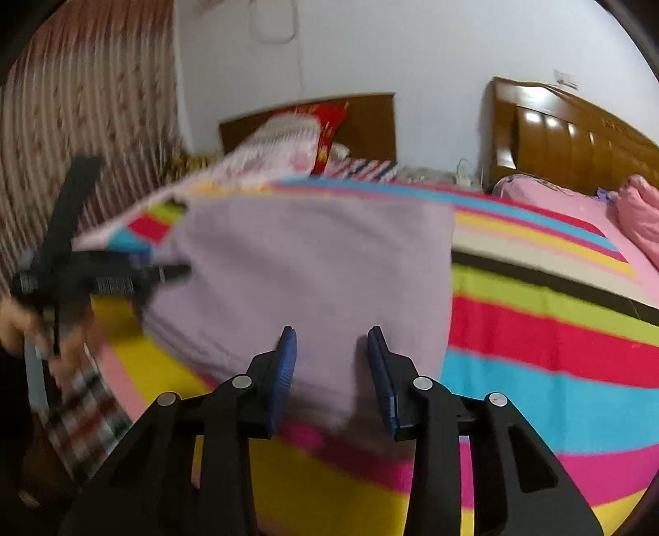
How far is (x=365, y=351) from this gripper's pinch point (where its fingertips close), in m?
0.019

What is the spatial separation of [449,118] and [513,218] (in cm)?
124.1

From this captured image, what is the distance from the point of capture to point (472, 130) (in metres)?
1.188

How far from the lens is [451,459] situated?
0.045m

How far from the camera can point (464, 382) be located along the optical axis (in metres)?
0.141

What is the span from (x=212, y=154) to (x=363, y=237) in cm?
225.6

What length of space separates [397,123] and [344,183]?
3.769 feet

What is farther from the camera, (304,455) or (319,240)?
(319,240)

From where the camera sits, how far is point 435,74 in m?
1.074

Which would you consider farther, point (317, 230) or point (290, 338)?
point (317, 230)

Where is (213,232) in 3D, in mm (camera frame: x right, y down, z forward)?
(-119, -41, 235)

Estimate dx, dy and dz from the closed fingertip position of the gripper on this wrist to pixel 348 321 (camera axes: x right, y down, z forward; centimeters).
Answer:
(0.9, -0.8, 2.2)

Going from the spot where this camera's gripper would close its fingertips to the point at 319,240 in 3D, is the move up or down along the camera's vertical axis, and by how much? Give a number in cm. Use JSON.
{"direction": "up", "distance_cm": 6.4}

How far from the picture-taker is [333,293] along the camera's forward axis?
16.9 centimetres

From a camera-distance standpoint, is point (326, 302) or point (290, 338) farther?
point (326, 302)

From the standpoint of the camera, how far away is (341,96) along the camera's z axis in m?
1.360

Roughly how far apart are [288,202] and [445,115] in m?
1.474

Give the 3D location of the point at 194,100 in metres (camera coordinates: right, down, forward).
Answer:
(-1.293, -1.623, 1.734)

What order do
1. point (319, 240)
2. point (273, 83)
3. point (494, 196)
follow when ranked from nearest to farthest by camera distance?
point (319, 240)
point (494, 196)
point (273, 83)

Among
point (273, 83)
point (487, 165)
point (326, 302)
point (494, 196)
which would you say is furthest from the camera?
point (273, 83)

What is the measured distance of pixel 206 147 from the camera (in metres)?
2.003

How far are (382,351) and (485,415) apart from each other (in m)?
0.052

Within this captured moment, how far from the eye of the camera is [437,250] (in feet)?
0.670

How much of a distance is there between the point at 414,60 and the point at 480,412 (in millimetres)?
1714

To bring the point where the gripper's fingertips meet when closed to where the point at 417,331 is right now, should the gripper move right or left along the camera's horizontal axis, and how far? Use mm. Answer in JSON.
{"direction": "right", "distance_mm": 50}

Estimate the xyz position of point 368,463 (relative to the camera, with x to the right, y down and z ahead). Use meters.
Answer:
(0.019, 0.099, 0.104)

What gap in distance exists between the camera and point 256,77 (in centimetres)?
146.2
